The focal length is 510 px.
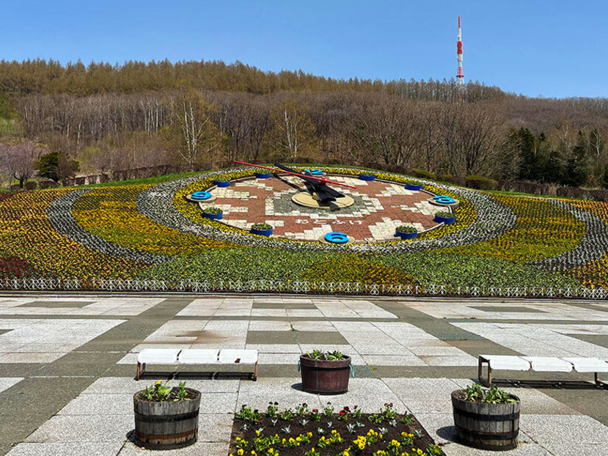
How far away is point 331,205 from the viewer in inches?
1810

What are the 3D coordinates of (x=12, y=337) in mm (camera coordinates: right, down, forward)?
(-8318, 3132, 14556)

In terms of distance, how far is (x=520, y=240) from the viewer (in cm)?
3763

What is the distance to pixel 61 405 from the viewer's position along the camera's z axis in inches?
365

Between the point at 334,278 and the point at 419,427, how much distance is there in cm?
1862

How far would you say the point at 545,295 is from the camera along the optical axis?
2661 cm

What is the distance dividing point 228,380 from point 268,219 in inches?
1279

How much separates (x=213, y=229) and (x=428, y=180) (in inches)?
1174

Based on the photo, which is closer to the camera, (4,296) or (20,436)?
(20,436)

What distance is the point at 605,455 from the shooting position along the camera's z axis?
7677mm

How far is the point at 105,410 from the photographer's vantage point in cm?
900

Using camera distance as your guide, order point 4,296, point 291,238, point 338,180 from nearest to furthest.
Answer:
point 4,296 → point 291,238 → point 338,180

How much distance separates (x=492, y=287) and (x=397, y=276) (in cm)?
486

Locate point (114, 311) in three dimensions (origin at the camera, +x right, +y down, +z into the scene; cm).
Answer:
(-734, 322, 1970)

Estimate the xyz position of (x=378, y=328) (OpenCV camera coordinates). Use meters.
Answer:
(2.51, 3.39, 17.24)

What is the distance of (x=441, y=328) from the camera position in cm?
1756

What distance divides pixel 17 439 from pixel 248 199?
4044cm

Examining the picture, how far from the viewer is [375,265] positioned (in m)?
29.3

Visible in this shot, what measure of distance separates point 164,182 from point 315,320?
37502 mm

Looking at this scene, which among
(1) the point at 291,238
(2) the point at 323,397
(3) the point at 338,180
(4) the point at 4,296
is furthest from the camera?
(3) the point at 338,180

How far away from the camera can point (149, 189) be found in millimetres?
49126

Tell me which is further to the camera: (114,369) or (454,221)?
(454,221)

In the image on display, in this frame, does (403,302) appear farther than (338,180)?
No
